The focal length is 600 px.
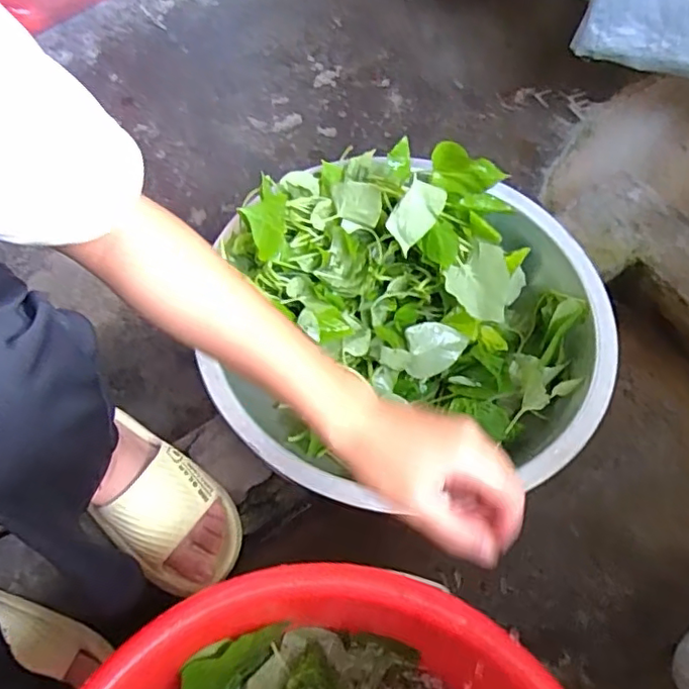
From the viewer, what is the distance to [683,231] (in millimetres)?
863

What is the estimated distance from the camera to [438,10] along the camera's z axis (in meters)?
1.333

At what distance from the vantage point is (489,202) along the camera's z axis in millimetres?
642

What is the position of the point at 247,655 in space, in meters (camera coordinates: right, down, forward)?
(-0.072, 0.228, 0.441)

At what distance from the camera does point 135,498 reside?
1.863 feet

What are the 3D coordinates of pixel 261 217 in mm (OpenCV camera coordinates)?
(-77, -117, 553)

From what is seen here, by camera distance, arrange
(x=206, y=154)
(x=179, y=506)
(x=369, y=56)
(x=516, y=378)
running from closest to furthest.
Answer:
(x=179, y=506), (x=516, y=378), (x=206, y=154), (x=369, y=56)

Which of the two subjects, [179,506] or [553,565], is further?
[553,565]

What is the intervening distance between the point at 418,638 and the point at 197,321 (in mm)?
278

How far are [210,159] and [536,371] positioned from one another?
2.332 ft

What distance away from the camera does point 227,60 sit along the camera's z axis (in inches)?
46.16

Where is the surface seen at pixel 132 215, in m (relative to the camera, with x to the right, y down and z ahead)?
(-0.127, -0.077, 0.360)

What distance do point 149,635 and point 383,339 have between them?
0.353m

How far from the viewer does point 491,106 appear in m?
1.160

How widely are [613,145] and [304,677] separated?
108.0cm

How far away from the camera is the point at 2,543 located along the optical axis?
0.603m

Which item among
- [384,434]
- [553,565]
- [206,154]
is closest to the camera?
[384,434]

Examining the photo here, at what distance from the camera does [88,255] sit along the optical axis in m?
0.368

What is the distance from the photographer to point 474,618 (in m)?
0.383

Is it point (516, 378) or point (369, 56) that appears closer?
point (516, 378)

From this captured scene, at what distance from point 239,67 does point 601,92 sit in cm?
72.3

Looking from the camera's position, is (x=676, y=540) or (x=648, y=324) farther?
(x=648, y=324)

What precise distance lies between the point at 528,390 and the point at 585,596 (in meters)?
0.307
